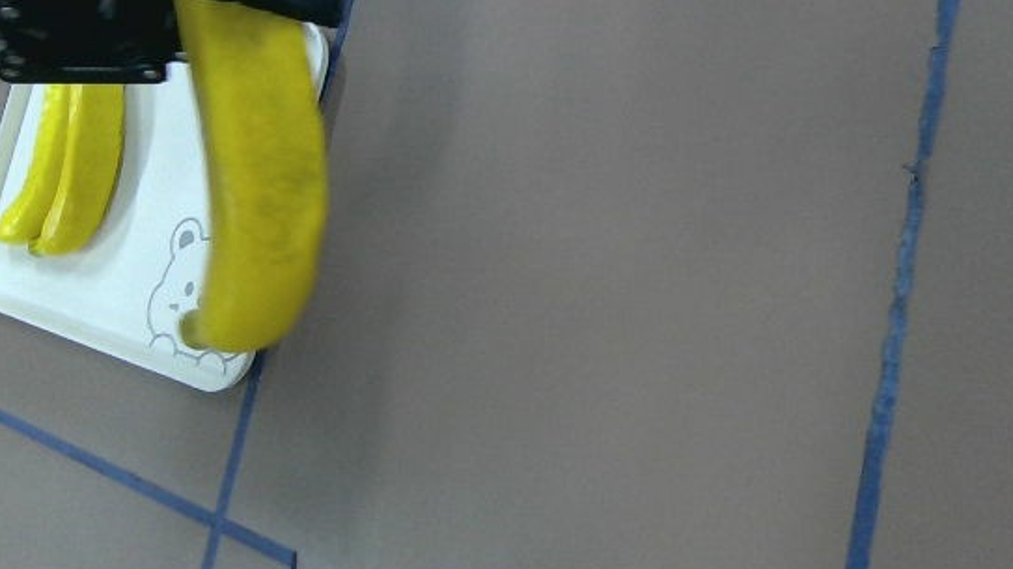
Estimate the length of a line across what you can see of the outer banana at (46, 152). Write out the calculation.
True span ≈ 12.3 cm
Edges: (7, 241), (69, 101)
Span in pixels = √((69 − 7)² + (241 − 101)²) = 153 px
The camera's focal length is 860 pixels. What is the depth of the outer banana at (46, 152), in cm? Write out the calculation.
Distance = focal length × true span / span in pixels = 860 × 12.3 / 153 = 69.1 cm
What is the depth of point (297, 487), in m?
0.548
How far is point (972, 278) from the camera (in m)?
0.392
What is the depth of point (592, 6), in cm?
52.1
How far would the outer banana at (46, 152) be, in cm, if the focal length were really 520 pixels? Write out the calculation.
Distance = focal length × true span / span in pixels = 520 × 12.3 / 153 = 41.8 cm
